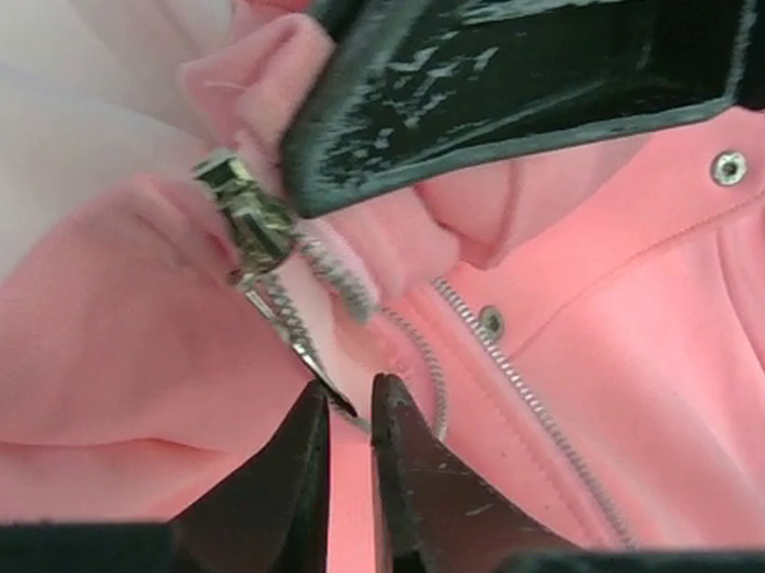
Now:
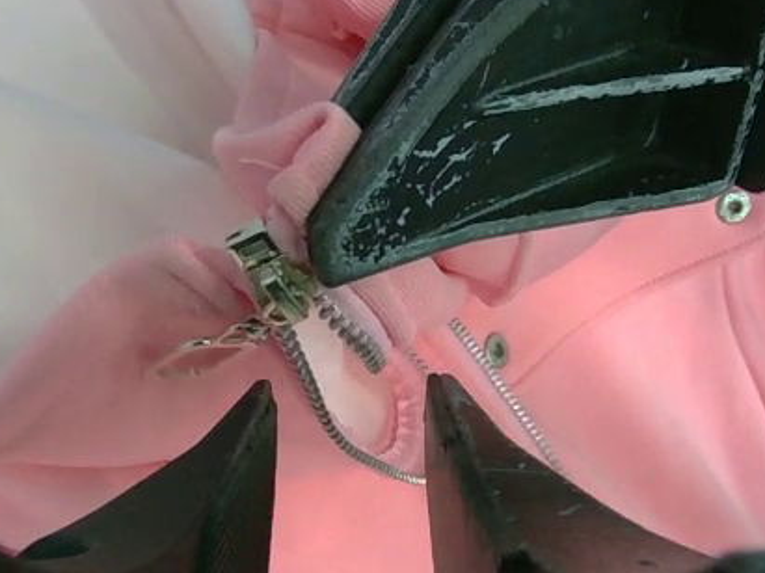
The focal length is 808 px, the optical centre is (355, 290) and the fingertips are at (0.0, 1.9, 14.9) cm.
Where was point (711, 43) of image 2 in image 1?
out of view
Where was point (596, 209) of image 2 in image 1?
[590, 130]
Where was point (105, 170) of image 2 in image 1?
[74, 138]
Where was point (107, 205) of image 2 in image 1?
[76, 173]
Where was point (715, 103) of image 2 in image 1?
[711, 16]
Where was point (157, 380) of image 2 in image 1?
[129, 343]
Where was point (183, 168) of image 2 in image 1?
[157, 135]
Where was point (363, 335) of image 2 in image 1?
[347, 277]
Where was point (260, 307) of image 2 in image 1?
[234, 249]
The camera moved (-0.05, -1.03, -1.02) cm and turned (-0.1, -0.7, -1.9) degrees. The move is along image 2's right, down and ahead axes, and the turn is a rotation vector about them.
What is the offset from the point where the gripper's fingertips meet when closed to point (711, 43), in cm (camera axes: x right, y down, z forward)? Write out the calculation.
Match in image 1: out of view, so can't triangulate
Estimated depth: about 13.7 cm
Right of the camera = (x - centre x) * depth / focal length = (711 - 355) * 13.7 / 808 = 6.0 cm
Down from the camera = (y - centre y) * depth / focal length = (43 - 290) * 13.7 / 808 = -4.2 cm
From the fingertips = (right, down, depth) - fingertips = (6.0, -4.2, 13.7) - (0.0, 1.9, 14.9) = (6.0, -6.1, -1.2) cm
Would closing now pinch that exact spot? no
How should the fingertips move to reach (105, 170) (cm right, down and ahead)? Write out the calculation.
Match in image 1: (74, 138)
Lens distortion: small
With the camera's turn undone = (74, 138) rotated by (0.1, 0.7, 1.9) degrees = (90, 128)
Parallax in y = 128 - 170 = -42 px
Pixels from centre = 128 - 290 = -162 px
Depth = (focal length * move down - pixels from centre * move ahead) / parallax = (808 * (-1.03) - (-162) * (-1.02)) / (-42) = (-832.24 - 165.24) / (-42) = -997.48 / (-42) = 23.7 cm
Right of the camera = (x - centre x) * depth / focal length = (105 - 355) * 23.7 / 808 = -7.3 cm
Down from the camera = (y - centre y) * depth / focal length = (170 - 290) * 23.7 / 808 = -3.5 cm
From the fingertips = (right, down, depth) - fingertips = (-7.3, -3.5, 23.7) - (0.0, 1.9, 14.9) = (-7.3, -5.4, 8.8) cm
Would closing now pinch that exact spot? no
